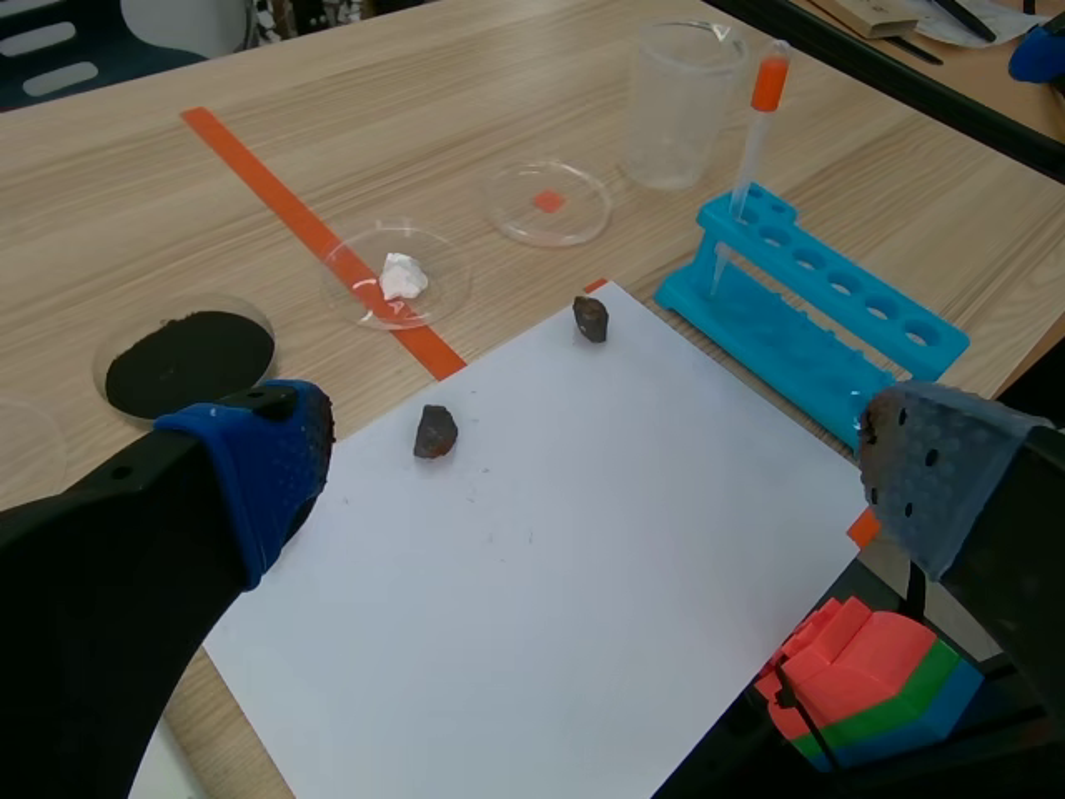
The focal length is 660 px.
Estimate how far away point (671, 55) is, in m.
0.455
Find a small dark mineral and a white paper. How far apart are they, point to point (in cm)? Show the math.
Small dark mineral: pixel (438, 431), depth ≈ 31.8 cm
White paper: pixel (526, 615), depth ≈ 28.5 cm
Gap across the image ≈ 9.0 cm
Depth gap = 31.8 − 28.5 = 3.3 cm
Distance = √(gap across the image² + depth gap²) = √(9.0² + 3.3²) = 9.6 cm
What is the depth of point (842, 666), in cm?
25.3
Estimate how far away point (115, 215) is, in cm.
41.2
